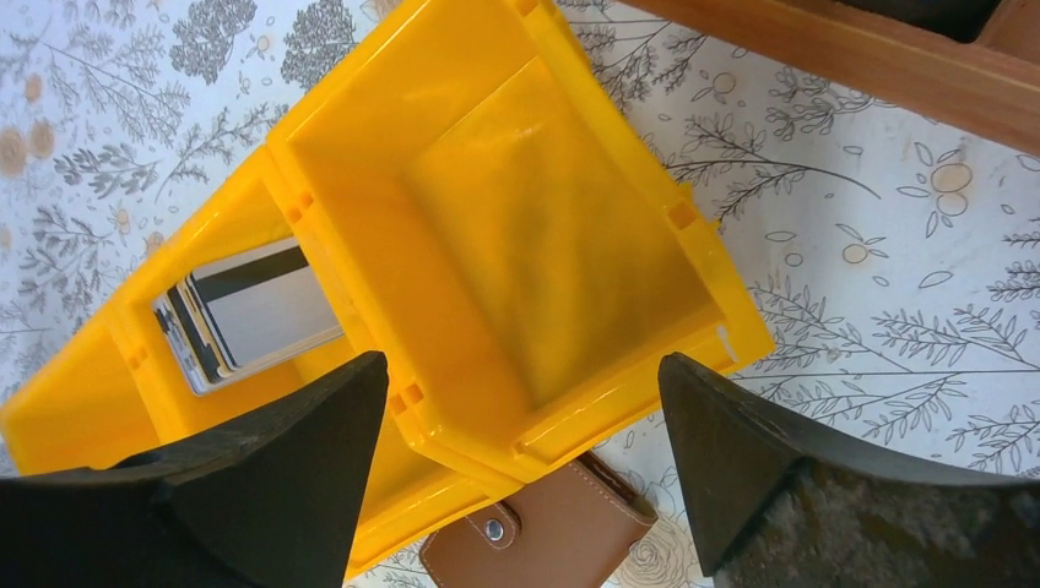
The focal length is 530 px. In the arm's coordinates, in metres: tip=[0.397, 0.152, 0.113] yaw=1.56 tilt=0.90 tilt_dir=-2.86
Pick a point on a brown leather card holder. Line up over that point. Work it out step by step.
Brown leather card holder: pixel (551, 538)
Where the gripper would land: (605, 332)
Gap right in the image ≈ -0.022 m
Gap up in the image ≈ -0.094 m
Image right, in the arm's axes = (cos(yaw), sin(yaw)) = (cos(1.56), sin(1.56)) = (0.011, 1.000)
Image up, in the arm's axes = (-sin(yaw), cos(yaw)) = (-1.000, 0.011)
Move = gap right * image right + gap up * image up = -0.022 * (0.011, 1.000) + (-0.094) * (-1.000, 0.011) = (0.094, -0.023) m
Target = tip + move = (0.397, 0.152) + (0.094, -0.023) = (0.491, 0.129) m
Length of the move = sqrt(0.094^2 + (-0.023)^2) = 0.097 m
Lined up before moving (within 0.02 m)? 0.097 >= 0.02, so no
